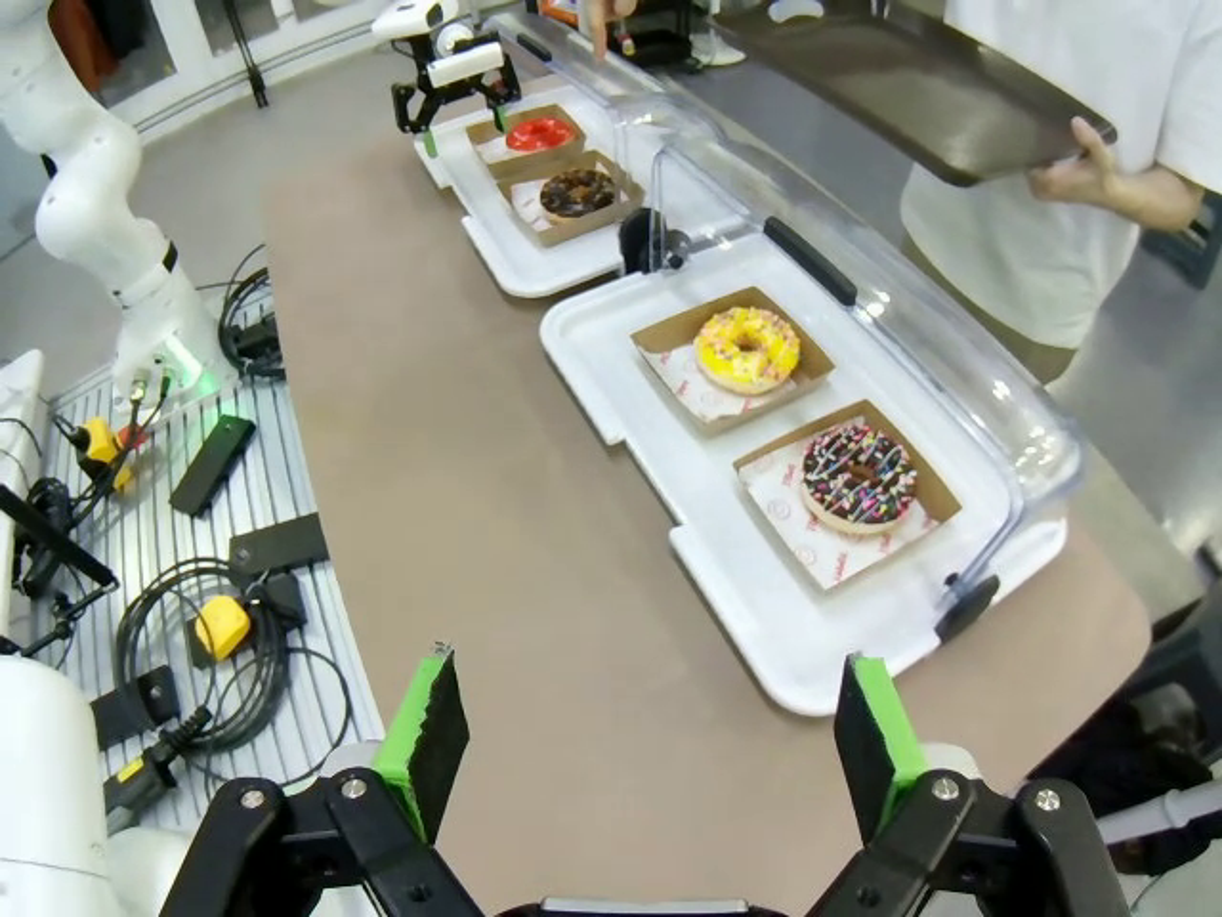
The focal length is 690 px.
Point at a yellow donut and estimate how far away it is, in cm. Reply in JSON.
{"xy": [749, 348], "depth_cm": 62.2}
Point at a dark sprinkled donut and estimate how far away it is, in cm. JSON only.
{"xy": [575, 191], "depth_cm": 77.9}
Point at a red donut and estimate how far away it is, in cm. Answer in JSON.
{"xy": [537, 134], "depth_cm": 86.4}
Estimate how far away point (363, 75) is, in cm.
323.6
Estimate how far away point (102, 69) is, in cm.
258.0
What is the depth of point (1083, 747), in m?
0.95
